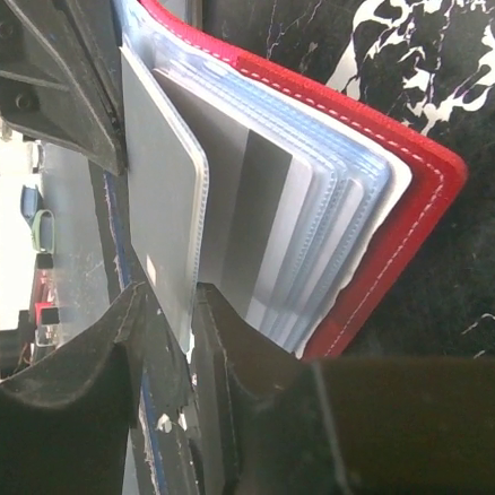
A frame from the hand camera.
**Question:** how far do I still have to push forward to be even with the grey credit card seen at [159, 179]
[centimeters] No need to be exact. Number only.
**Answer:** 2

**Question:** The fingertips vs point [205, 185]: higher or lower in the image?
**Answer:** Lower

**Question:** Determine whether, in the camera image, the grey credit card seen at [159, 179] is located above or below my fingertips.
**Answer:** Above

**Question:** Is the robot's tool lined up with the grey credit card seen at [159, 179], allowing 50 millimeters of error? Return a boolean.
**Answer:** True

